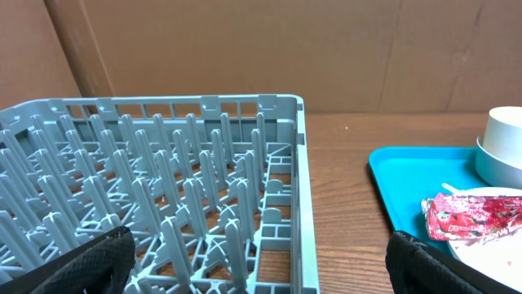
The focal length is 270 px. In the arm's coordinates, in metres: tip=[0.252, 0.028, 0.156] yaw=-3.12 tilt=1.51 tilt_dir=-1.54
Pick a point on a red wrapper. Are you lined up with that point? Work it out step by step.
Red wrapper: at (472, 220)
Where the gripper would land if lowered vertically: below the picture
Offset right in the picture ≈ 0.209 m
Offset up in the picture ≈ 0.130 m
Picture right, in the arm's axes = (cos(yaw), sin(yaw)) = (cos(-3.12), sin(-3.12)) = (-1.000, -0.022)
Picture up, in the arm's axes = (-sin(yaw), cos(yaw)) = (0.022, -1.000)
Move = offset right · picture right + offset up · picture up = 0.209 · (-1.000, -0.022) + 0.130 · (0.022, -1.000) = (-0.206, -0.135) m
New position = tip + move = (0.252, 0.028) + (-0.206, -0.135) = (0.046, -0.107) m
Length of the move = √((-0.206)² + (-0.135)²) = 0.246 m
Lined up (within 0.02 m)? 0.246 ≥ 0.02, so no
